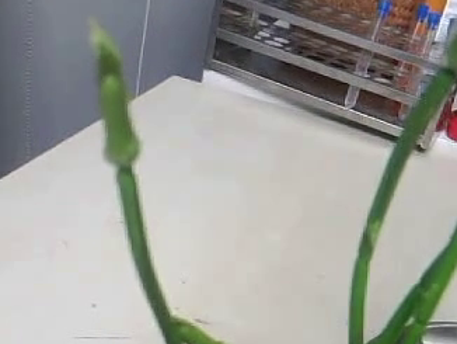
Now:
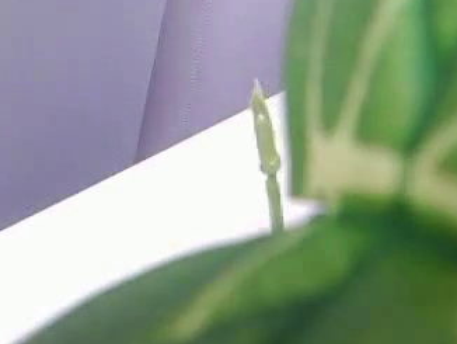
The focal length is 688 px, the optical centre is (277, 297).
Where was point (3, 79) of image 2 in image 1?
out of view
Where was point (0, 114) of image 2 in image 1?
out of view
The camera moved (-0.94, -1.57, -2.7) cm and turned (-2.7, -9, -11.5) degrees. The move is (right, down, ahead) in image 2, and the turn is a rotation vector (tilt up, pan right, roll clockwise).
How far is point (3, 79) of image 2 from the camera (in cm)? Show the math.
Same point in image 1: out of view, so can't triangulate
Depth by eye ≈ 78.7 cm
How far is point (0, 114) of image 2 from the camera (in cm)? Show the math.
Same point in image 1: out of view, so can't triangulate
Depth by eye ≈ 80.6 cm
